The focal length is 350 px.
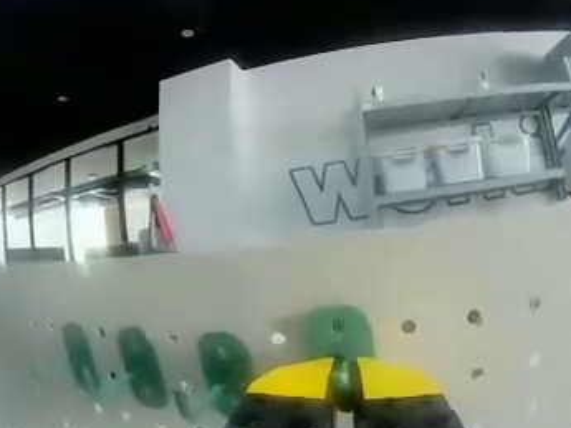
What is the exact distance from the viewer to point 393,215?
8.142 ft

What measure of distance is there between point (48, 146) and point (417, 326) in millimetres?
5182

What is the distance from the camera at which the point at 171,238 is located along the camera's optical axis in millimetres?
2745

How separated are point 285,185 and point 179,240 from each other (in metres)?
0.977

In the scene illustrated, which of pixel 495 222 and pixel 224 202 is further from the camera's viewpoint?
pixel 224 202

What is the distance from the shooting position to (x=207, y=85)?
2.801 metres

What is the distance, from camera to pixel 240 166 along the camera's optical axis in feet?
9.017

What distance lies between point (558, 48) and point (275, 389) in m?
3.036

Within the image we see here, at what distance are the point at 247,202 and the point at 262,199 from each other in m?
0.134

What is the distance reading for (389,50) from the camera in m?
2.567

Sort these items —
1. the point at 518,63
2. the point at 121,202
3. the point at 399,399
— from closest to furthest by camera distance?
the point at 399,399 → the point at 518,63 → the point at 121,202

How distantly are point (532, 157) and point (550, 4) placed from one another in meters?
1.351

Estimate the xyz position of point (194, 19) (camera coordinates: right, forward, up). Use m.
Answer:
(-0.721, 2.237, 1.410)

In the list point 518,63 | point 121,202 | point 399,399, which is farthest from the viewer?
point 121,202

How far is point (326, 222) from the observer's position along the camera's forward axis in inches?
105.76

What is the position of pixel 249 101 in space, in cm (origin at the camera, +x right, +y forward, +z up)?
(-33.1, 290.6, 96.0)

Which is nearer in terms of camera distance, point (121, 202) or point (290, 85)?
point (290, 85)

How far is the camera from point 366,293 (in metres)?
0.148

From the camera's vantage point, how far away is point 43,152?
13.614 feet

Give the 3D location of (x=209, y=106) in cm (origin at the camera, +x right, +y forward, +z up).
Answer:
(-65.2, 277.9, 87.9)

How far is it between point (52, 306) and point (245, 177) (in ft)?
8.516

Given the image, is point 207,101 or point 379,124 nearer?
point 379,124

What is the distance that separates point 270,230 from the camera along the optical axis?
110.27 inches
